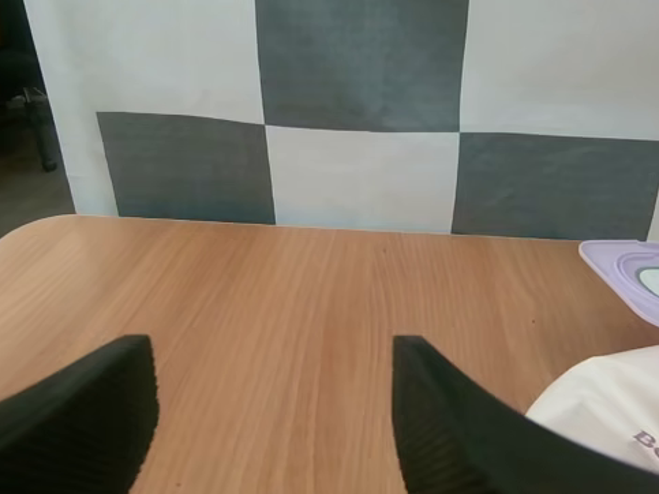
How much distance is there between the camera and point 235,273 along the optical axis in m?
0.408

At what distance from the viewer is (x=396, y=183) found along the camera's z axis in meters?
0.423

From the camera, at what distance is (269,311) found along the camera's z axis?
0.366 meters

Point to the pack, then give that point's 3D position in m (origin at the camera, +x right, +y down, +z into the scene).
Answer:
[655,444], at (0.113, 0.068, 0.186)

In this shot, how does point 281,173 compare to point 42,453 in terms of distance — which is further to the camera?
point 281,173

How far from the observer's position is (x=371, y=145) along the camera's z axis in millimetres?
409

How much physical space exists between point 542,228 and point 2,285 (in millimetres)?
429

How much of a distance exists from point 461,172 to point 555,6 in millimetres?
133

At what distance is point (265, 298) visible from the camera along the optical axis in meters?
0.379

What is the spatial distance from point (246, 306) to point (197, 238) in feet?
0.368

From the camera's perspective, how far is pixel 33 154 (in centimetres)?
210.2

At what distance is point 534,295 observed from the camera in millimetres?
362

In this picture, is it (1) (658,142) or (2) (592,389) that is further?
(1) (658,142)

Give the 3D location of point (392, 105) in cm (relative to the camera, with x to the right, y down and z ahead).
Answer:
(4.7, -10.5, 39.0)

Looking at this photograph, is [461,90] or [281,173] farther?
[281,173]

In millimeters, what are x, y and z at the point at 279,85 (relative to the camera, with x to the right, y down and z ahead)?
(-38, -122, 395)

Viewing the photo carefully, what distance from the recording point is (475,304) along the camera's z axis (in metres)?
0.357

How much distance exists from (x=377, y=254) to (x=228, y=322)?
0.127m
